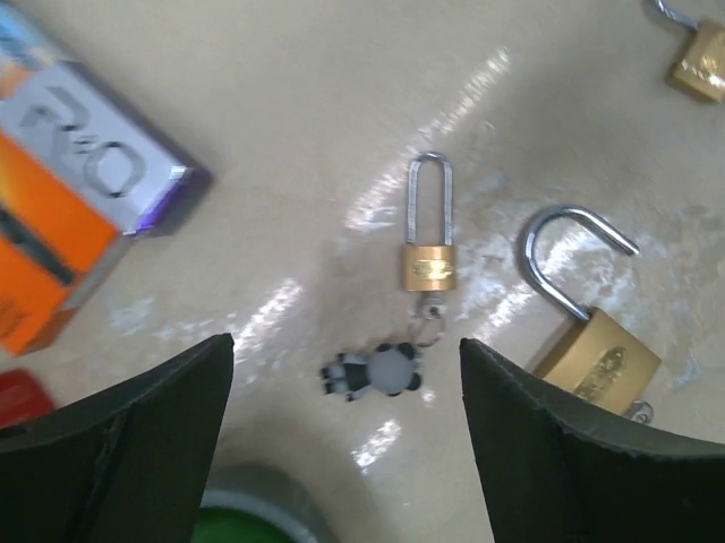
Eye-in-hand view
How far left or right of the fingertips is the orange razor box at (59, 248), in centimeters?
left 16.1
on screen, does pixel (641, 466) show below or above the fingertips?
below
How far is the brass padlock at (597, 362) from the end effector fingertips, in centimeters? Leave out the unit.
17.5
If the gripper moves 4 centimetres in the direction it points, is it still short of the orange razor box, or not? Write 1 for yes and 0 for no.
1
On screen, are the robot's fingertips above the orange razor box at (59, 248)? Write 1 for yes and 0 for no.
0
